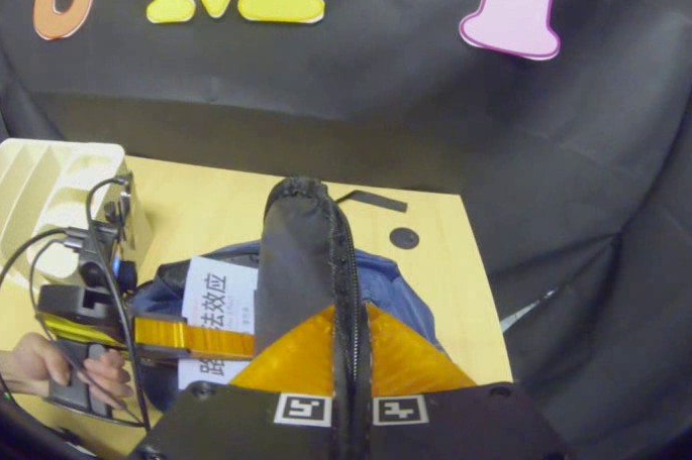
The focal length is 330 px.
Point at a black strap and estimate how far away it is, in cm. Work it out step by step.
Position in the image: (369, 200)
Edges: (342, 195), (407, 205)
Size in pixels = √((407 − 342)² + (205 − 195)²) = 66 px
Real size ≈ 13.5 cm
Depth = focal length × real size ÷ size in pixels = 330 × 13.5 ÷ 66 = 67.5 cm
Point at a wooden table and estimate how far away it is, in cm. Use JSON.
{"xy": [203, 202], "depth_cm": 63.1}
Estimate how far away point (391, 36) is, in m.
0.467
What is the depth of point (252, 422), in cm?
5.7
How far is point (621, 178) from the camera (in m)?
0.545
